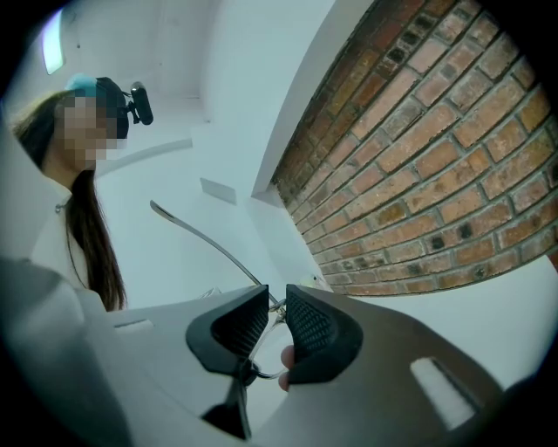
Please verify whether the lens is less than 70 cm from pixel (351, 212). True or false?
true

Camera-to-pixel (247, 187) range, in centimetres? Leave out the unit.
67.4

Could you estimate how far pixel (344, 260) is from the camera, in centimetres? Leave out the unit.
49.0

Let me know the depth of pixel (371, 299). Report lengths in centimetres. Leave out the unit.
40.0

What's the camera's distance to pixel (358, 228), in centimetres? Leave out the unit.
40.0

Pixel (368, 182) is how far from the camera, in centimetres? Leave out the unit.
32.8

